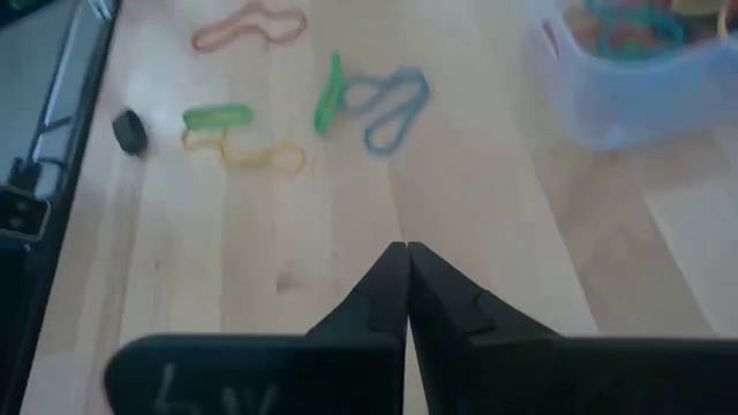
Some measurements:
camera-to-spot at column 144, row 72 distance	433mm
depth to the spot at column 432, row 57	301mm
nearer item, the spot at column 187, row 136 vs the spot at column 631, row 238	the spot at column 631, row 238
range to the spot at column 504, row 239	226mm
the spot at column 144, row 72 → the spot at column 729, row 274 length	538mm
